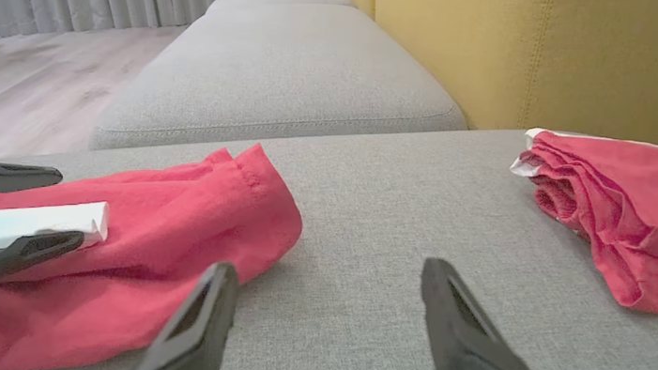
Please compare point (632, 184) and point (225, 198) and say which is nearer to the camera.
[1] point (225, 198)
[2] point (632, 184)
[1]
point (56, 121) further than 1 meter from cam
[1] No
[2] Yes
[2]
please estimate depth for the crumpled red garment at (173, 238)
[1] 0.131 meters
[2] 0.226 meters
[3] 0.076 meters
[2]
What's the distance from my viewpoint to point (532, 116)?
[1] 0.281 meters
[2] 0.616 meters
[2]
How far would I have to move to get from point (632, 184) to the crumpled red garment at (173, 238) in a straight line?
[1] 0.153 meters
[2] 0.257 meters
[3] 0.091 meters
[2]
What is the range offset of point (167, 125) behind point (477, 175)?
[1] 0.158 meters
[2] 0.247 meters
[2]
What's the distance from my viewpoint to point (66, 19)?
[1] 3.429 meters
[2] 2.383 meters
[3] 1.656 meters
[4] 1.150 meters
[1]
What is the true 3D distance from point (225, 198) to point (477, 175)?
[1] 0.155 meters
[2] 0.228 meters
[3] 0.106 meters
[2]
